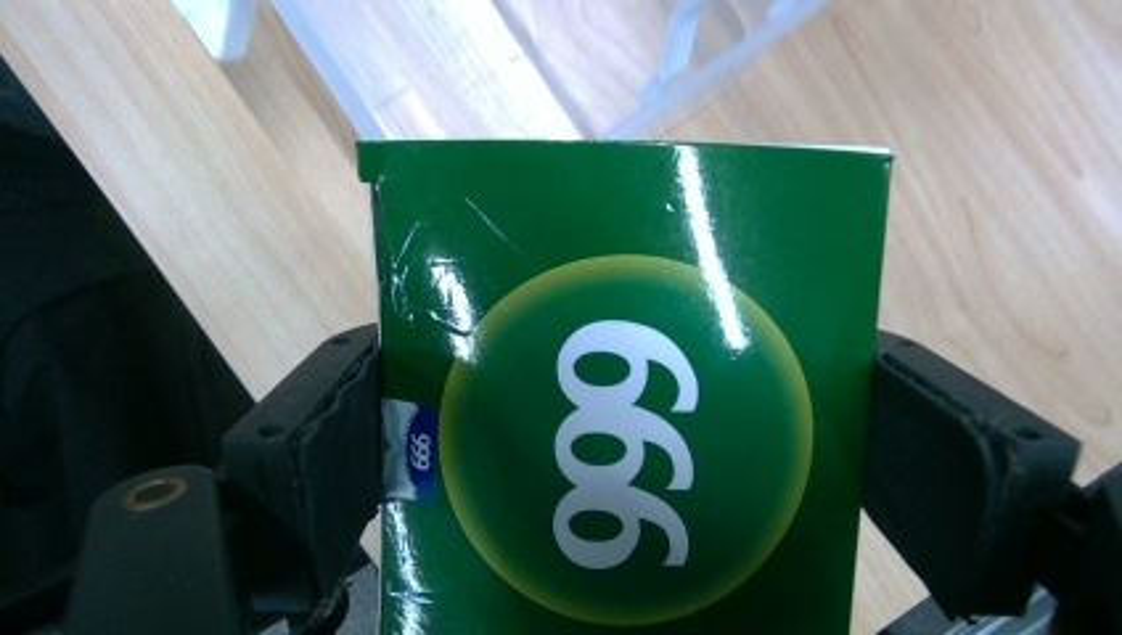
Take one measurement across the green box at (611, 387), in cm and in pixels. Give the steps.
Actual size ≈ 7.1 cm
Edge pixels: (385, 387), (869, 387)
Apparent size = 869 - 385 = 484 px
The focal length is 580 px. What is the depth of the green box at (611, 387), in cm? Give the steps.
Depth = focal length * actual size / apparent size = 580 * 7.1 / 484 = 8.5 cm
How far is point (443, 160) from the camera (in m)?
0.080
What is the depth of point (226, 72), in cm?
28.9
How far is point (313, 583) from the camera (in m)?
0.067
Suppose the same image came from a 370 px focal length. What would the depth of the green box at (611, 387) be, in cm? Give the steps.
Depth = focal length * actual size / apparent size = 370 * 7.1 / 484 = 5.4 cm
